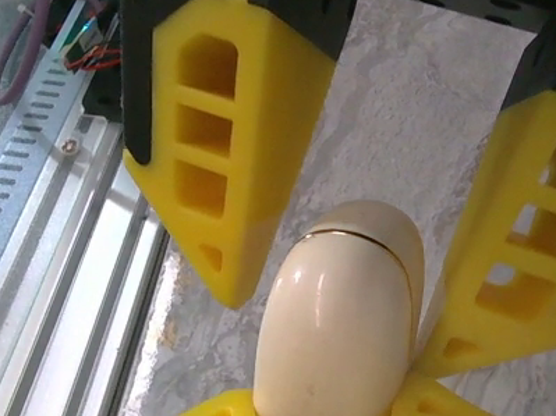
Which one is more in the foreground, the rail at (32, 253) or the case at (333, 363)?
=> the case
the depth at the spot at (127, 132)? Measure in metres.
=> about 0.099 metres
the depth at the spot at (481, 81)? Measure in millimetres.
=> about 407 millimetres
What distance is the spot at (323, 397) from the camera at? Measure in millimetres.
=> about 75 millimetres
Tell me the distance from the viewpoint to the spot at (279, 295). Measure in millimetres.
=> about 80 millimetres
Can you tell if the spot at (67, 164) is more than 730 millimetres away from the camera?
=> no
